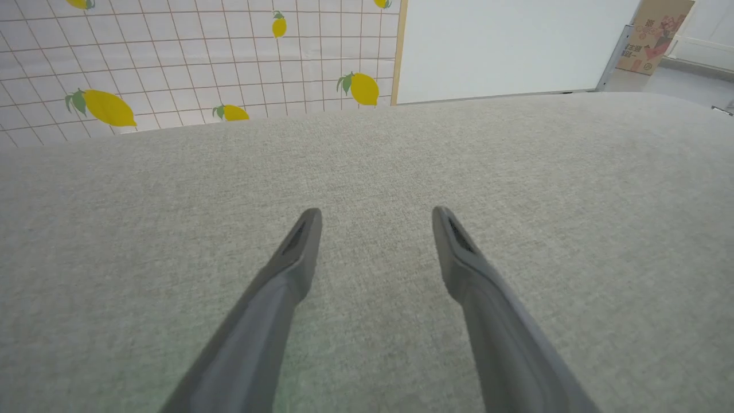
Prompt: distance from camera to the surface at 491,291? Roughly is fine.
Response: About 7 centimeters

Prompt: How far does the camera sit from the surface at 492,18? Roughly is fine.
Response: About 95 centimeters

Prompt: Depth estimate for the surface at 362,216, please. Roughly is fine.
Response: About 14 centimeters

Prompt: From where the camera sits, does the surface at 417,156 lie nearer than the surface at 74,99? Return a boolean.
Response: True

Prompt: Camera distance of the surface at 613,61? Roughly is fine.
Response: About 126 centimeters

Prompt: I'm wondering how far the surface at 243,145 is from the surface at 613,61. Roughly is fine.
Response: About 174 centimeters

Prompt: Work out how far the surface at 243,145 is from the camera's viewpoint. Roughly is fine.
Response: About 20 centimeters

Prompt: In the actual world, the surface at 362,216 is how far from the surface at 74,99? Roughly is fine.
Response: About 77 centimeters

